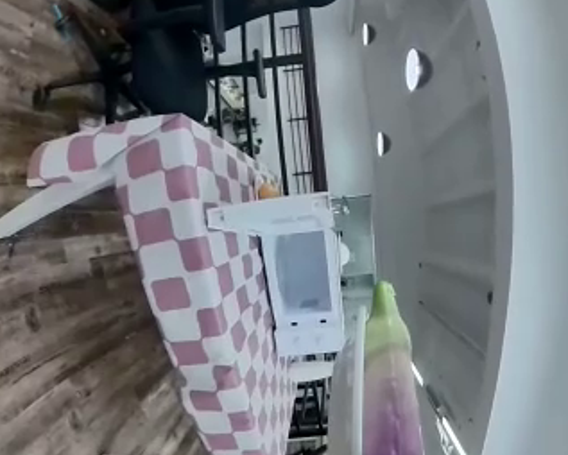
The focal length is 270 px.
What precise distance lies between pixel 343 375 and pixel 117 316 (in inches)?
54.49

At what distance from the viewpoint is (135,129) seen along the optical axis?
554mm

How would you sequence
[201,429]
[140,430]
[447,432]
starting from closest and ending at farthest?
[201,429]
[140,430]
[447,432]

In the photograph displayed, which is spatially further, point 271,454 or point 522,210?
point 522,210

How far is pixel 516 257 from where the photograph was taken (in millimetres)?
1389

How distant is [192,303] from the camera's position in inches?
22.09

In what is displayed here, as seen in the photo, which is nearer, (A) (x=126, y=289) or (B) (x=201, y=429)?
(B) (x=201, y=429)

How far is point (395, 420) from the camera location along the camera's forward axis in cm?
9.4

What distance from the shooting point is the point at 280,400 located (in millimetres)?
849

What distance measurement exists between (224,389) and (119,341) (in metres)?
0.870

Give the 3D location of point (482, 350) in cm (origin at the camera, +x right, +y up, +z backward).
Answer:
(323.1, -181.3, -332.4)

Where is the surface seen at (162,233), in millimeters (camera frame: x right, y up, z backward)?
(-246, -3, -561)

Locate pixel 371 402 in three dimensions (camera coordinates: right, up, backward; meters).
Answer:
(0.038, -0.077, -0.099)

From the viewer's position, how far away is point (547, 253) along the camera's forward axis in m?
1.351

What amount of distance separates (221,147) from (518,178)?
175.1 cm

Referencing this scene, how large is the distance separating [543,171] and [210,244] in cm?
204.8

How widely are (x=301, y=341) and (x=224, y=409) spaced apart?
0.384m

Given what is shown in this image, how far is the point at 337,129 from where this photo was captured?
22.382 ft

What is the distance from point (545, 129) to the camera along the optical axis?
4.552 ft

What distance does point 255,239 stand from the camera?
93.4 centimetres

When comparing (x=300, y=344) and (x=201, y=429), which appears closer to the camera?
(x=201, y=429)

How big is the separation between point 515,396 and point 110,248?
9.353 feet

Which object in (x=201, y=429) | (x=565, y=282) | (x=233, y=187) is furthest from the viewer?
(x=565, y=282)
